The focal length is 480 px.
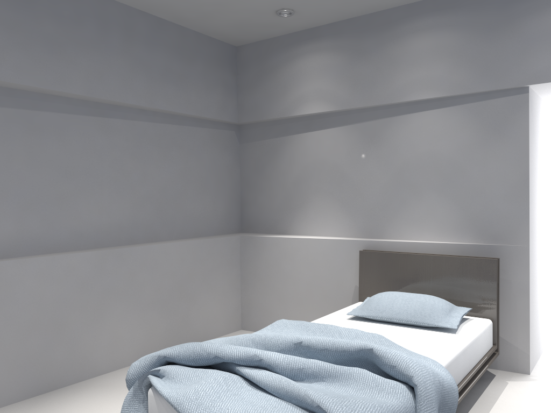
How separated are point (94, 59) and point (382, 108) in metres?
2.24

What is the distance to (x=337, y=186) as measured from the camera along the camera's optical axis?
4195 millimetres

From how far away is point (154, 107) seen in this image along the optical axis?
12.7ft

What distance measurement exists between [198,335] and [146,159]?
5.16 ft

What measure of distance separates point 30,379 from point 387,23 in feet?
11.9

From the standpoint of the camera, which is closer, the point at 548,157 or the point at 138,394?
the point at 138,394

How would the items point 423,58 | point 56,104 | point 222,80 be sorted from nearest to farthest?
point 56,104, point 423,58, point 222,80

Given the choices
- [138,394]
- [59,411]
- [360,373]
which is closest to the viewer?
[360,373]

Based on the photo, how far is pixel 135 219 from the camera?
12.7ft

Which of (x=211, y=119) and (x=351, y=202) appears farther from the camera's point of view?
(x=211, y=119)

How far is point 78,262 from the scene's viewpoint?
3308 mm

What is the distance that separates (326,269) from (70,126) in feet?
7.56

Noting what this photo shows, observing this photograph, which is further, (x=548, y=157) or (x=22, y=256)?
(x=548, y=157)

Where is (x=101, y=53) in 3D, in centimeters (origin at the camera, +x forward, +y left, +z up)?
(346, 126, 111)

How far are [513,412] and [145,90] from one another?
336 cm

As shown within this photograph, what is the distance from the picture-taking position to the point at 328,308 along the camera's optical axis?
4.08 meters

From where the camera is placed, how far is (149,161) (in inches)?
156

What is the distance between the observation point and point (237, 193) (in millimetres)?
4834

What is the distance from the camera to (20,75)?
9.80ft

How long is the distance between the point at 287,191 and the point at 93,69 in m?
1.99

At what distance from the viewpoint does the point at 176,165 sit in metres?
4.20

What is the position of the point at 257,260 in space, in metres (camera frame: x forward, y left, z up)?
(4.43, 0.17, -0.50)

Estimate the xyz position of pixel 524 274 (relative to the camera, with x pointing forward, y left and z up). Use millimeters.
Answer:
(3317, -1734, -473)
